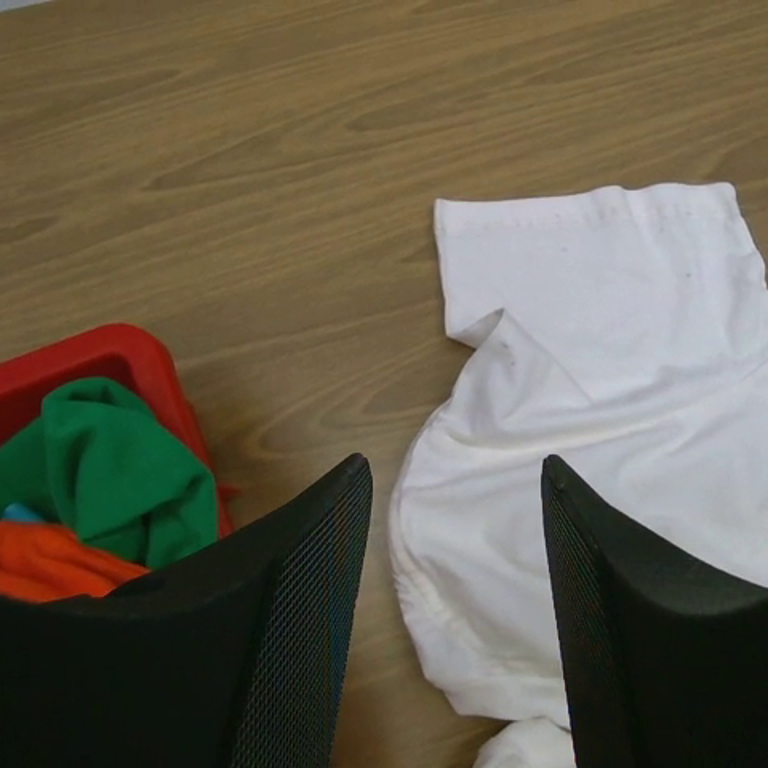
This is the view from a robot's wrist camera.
Quick check: is the red basket @ (x=4, y=392) left or right of the hand in the frame? Format: JSON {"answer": "left"}
Considering only horizontal position, should the cloth @ (x=96, y=464) be moved right or left to be centred in the frame? Format: JSON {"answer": "right"}
